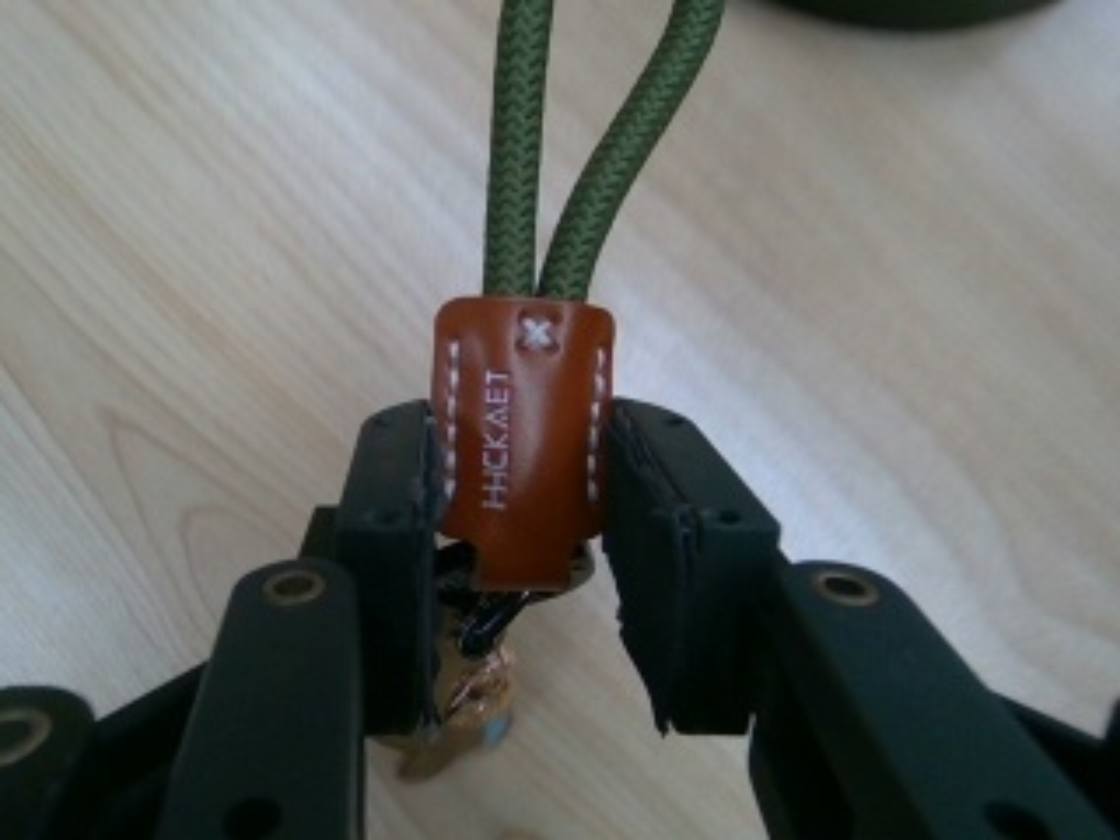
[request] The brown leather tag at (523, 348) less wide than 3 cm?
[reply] yes
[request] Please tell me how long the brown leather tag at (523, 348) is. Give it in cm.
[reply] The object referred to as the brown leather tag at (523, 348) is roughly 3.3 cm long.
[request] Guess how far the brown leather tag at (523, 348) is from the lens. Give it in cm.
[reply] The brown leather tag at (523, 348) appears at a camera distance of 8.4 cm.
